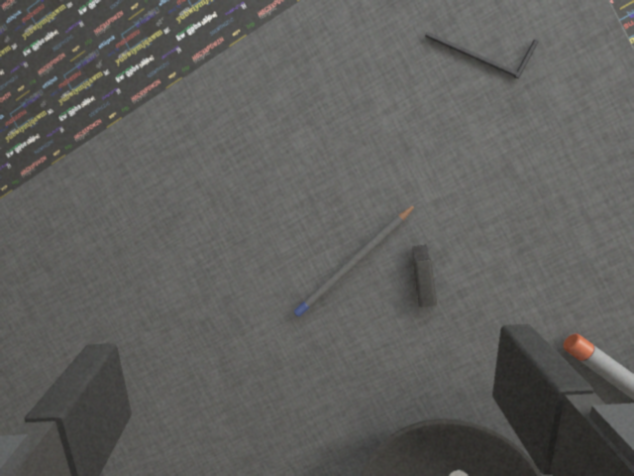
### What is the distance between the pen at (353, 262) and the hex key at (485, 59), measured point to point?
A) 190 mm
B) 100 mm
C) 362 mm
A

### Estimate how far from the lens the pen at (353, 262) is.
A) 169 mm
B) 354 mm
B

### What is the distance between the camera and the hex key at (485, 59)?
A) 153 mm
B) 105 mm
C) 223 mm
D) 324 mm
D

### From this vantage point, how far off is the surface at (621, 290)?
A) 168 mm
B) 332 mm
B

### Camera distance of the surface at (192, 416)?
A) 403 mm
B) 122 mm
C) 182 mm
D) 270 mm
A

